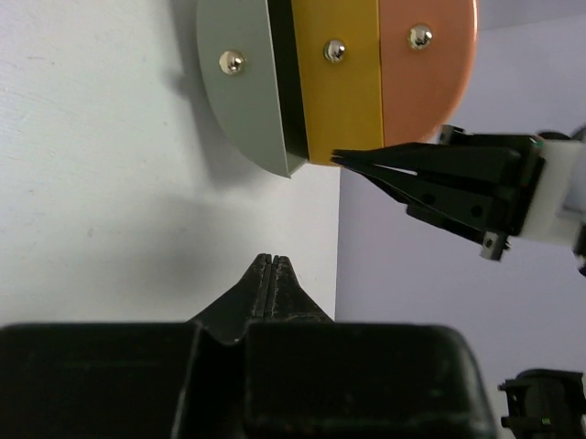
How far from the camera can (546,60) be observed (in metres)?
0.74

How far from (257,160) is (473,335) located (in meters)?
0.67

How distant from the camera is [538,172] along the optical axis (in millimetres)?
212

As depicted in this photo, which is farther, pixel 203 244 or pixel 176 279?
pixel 203 244

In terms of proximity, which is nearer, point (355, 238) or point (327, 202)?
point (327, 202)

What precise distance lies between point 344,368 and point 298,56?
1.204ft

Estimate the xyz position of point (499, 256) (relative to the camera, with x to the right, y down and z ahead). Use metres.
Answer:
(0.137, 0.022, 0.229)

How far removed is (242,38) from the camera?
1.015 feet

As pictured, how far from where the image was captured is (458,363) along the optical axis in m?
0.03

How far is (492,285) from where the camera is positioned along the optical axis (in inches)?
29.79

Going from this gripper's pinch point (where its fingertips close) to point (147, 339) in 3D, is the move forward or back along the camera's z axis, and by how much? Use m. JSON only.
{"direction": "back", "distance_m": 0.116}

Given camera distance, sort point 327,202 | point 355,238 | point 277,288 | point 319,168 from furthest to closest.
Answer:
point 355,238 → point 327,202 → point 319,168 → point 277,288

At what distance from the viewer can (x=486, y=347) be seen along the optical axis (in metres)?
0.75

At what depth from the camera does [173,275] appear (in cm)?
33.9

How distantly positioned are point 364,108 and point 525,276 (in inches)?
23.79

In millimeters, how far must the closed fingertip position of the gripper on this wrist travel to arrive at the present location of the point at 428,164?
149

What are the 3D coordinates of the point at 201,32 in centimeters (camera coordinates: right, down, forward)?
(-7.6, -17.2, 32.1)

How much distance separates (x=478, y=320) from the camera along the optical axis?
2.504ft

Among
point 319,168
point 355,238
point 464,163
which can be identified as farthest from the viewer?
point 355,238

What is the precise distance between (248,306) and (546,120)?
2.891ft

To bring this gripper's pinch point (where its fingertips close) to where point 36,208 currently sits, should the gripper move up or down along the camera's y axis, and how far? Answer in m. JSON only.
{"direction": "up", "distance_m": 0.026}

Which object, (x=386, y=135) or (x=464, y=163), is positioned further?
(x=386, y=135)

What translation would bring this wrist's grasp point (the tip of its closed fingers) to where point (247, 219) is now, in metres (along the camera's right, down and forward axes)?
(-0.044, -0.022, 0.314)

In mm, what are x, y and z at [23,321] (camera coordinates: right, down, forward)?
(-161, 61, 218)

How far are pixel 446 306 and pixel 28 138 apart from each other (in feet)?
2.64

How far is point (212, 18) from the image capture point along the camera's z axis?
312 mm

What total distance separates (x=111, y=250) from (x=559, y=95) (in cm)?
88.0
